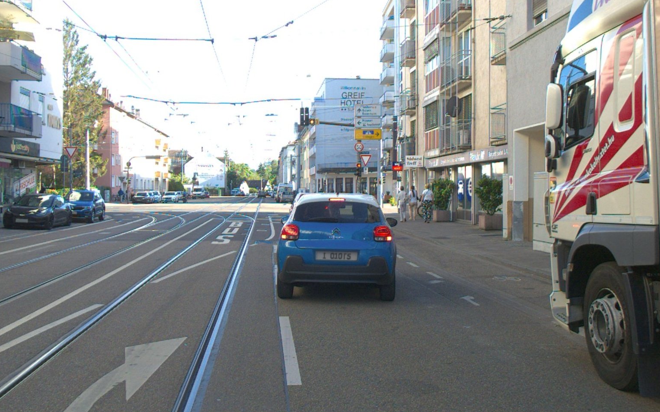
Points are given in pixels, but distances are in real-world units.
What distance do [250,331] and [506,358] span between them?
266cm

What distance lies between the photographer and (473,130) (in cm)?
2885

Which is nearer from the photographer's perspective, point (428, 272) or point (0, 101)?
point (428, 272)

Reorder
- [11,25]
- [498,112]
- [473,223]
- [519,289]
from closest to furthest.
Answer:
[519,289], [498,112], [473,223], [11,25]

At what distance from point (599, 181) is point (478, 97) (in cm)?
2335

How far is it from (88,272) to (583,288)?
30.3 feet

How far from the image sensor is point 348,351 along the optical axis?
6.81 m

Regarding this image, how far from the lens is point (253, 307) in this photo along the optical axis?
903 cm

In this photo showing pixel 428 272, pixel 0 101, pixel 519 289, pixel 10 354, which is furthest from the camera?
pixel 0 101

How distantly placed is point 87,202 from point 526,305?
29.2 metres

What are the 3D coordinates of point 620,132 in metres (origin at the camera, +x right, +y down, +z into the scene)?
(2.31, -0.56, 5.57)

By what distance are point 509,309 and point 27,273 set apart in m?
8.58

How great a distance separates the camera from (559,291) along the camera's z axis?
6866mm

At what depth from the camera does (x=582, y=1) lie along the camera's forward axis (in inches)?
250

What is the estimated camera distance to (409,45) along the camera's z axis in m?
39.5

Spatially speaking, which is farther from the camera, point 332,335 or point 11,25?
point 11,25

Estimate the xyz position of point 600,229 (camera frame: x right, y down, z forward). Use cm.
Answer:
(221, 18, 576)

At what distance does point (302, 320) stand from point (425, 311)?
1.68 metres

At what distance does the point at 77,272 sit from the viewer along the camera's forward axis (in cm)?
1266

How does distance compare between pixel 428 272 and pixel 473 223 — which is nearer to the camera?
pixel 428 272

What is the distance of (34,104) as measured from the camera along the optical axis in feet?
125

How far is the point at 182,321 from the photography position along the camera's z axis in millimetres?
8029

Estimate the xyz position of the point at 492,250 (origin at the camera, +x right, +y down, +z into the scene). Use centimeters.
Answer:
(407, 105, 1759)
